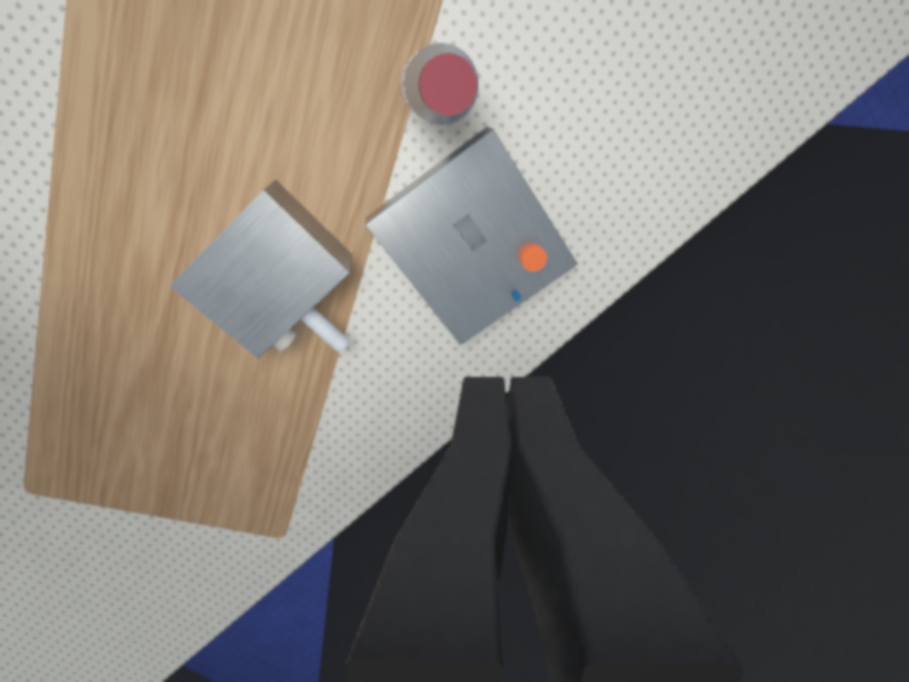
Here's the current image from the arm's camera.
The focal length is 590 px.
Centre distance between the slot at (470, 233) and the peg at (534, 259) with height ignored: 51 mm
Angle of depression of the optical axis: 66°
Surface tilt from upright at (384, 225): 90°
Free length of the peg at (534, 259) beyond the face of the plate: 10 mm
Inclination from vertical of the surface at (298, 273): 90°
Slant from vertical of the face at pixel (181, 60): 90°
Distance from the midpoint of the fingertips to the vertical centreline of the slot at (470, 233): 59 mm
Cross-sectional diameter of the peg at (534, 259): 19 mm
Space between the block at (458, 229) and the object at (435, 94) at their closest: 25 mm
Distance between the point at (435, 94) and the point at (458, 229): 152 mm
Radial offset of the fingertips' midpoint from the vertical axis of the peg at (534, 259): 107 mm
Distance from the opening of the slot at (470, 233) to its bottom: 16 mm
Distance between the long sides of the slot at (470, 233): 13 mm
